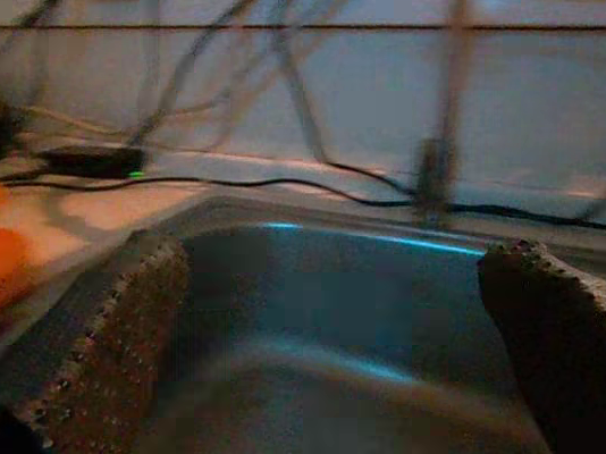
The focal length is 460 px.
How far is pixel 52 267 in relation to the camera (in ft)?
1.222

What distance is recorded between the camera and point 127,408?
2.84 inches

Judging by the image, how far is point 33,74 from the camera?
66.9 centimetres

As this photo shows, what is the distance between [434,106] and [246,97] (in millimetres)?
220

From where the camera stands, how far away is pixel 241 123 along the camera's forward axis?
0.566 meters

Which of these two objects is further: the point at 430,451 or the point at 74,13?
the point at 74,13

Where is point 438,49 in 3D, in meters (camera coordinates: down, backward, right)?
(-0.178, -0.449, 0.136)

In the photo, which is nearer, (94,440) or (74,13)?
(94,440)

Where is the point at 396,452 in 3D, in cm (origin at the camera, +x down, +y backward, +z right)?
(20.3, -41.6, 8.5)

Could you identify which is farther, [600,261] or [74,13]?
[74,13]

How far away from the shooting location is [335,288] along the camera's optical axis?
478mm

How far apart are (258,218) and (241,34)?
0.700 ft

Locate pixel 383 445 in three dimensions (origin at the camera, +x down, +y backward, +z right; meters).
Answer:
(0.199, -0.422, 0.073)

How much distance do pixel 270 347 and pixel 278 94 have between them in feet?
0.945

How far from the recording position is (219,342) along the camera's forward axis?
1.589 ft

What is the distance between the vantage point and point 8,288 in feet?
1.008

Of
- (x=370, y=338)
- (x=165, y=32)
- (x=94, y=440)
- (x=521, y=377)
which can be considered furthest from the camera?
(x=165, y=32)

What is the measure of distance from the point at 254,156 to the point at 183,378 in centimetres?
27.8

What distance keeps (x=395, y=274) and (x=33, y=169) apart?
51.8 centimetres

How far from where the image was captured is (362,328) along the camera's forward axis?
478mm

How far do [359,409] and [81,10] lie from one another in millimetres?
599

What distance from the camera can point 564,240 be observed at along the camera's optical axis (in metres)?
0.435

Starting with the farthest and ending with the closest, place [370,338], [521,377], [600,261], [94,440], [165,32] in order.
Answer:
1. [165,32]
2. [370,338]
3. [600,261]
4. [521,377]
5. [94,440]
